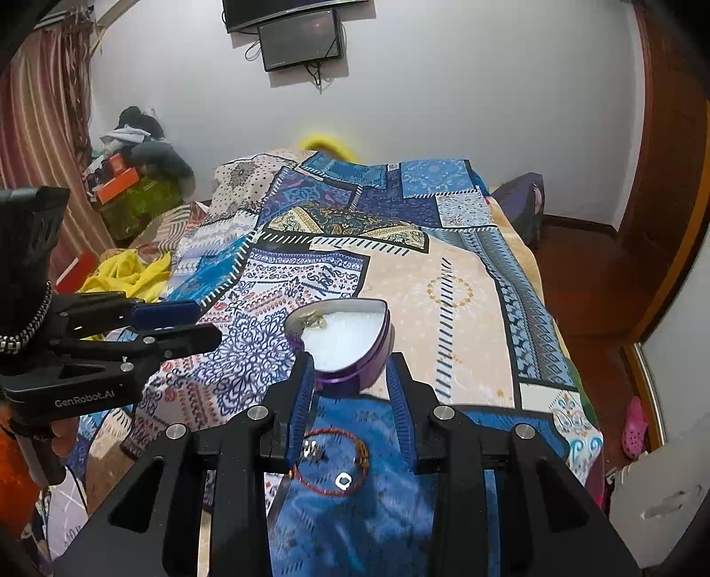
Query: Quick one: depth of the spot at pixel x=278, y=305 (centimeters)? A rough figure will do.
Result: Approx. 32cm
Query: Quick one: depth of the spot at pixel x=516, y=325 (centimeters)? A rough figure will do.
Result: Approx. 25cm
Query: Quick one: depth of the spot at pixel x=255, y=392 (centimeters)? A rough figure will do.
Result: Approx. 23cm
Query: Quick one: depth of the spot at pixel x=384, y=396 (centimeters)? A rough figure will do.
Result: Approx. 21cm
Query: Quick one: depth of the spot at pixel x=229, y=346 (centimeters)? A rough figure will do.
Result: Approx. 27cm
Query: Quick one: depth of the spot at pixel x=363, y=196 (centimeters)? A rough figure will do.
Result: Approx. 69cm
